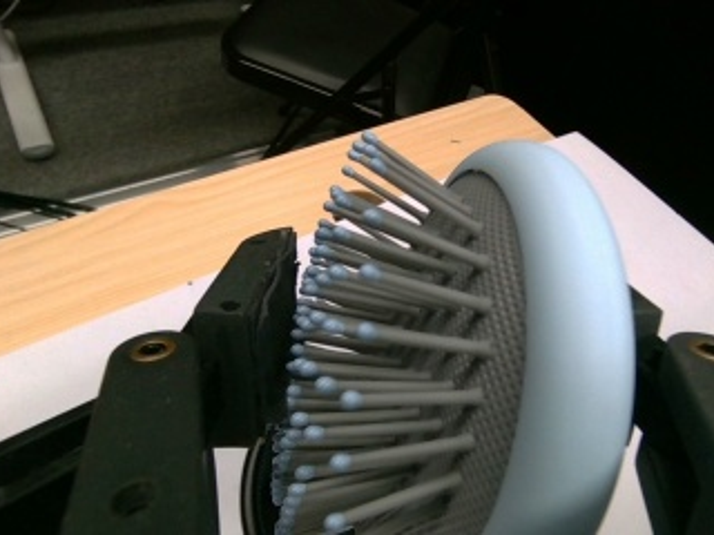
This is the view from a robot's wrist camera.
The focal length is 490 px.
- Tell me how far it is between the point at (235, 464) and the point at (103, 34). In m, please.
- I get 1.659m.
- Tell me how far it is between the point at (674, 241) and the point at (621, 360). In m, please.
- I get 0.423m.
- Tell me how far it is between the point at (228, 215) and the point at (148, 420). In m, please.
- I get 0.322m.
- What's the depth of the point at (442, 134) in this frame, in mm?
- I'd estimate 469mm.
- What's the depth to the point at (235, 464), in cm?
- It's about 24.6cm away.
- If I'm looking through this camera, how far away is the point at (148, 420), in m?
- 0.060m.
